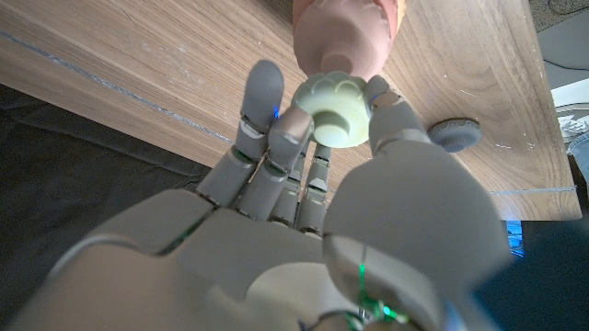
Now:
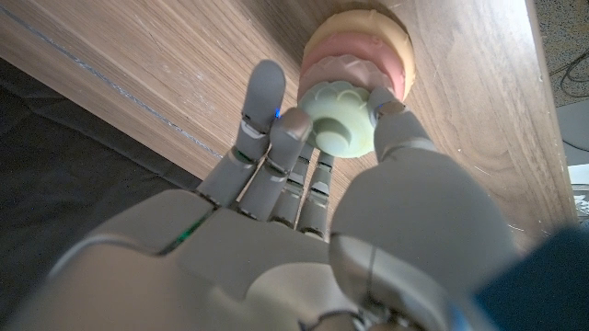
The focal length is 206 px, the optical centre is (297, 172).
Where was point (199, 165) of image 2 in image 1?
[195, 148]
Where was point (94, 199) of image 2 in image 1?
[101, 198]
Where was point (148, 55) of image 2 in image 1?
[124, 35]
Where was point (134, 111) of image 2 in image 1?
[121, 103]
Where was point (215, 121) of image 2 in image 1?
[205, 96]
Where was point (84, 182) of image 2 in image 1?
[87, 183]
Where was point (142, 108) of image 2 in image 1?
[128, 98]
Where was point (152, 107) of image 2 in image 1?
[138, 93]
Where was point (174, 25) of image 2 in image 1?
out of view
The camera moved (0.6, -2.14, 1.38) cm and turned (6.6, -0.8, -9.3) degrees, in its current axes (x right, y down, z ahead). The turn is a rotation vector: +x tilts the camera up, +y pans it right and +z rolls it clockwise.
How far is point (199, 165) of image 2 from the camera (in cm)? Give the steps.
Match in image 1: (195, 148)
Lens distortion: small
With the camera's turn undone = (195, 148) rotated by (-6.6, 0.8, 9.3) degrees = (203, 156)
Disparity in y = 156 - 165 = -9 px, too small to triangulate
Depth by eye ≈ 55.5 cm
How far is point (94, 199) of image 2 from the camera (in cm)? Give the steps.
Match in image 1: (101, 198)
Lens distortion: small
With the camera's turn undone = (101, 198) rotated by (-6.6, 0.8, 9.3) degrees = (101, 190)
Disparity in y = 190 - 199 = -9 px, too small to triangulate
Depth by eye ≈ 50.4 cm
